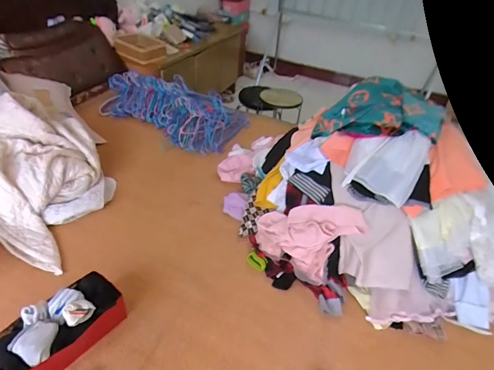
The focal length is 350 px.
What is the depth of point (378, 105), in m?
1.13
